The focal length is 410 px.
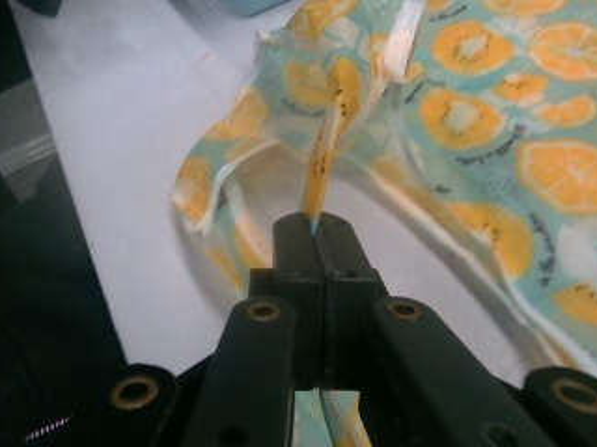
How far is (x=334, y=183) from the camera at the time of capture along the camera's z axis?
0.719 feet

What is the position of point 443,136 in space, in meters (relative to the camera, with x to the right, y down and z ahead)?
(0.080, -0.048, 0.230)

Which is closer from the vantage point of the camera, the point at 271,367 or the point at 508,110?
the point at 271,367

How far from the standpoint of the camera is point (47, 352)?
22.3cm

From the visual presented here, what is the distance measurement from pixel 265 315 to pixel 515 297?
144 mm

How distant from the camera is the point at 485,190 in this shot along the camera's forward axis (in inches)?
8.18

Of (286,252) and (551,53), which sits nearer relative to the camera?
(286,252)

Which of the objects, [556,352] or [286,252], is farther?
[556,352]

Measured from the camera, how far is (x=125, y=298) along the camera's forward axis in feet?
0.637

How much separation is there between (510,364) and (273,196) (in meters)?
0.131

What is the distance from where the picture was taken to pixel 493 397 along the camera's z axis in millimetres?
53

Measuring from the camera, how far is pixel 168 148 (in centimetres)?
24.8

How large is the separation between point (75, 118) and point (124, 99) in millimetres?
35

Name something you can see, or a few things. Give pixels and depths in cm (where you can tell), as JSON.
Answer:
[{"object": "bag", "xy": [568, 140], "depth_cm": 21.9}, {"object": "strap", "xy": [323, 148]}]

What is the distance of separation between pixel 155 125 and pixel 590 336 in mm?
252

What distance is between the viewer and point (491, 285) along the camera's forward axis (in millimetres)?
182

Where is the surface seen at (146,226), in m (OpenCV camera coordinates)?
(-0.083, 0.001, 0.217)

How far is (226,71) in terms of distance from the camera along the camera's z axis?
282 mm
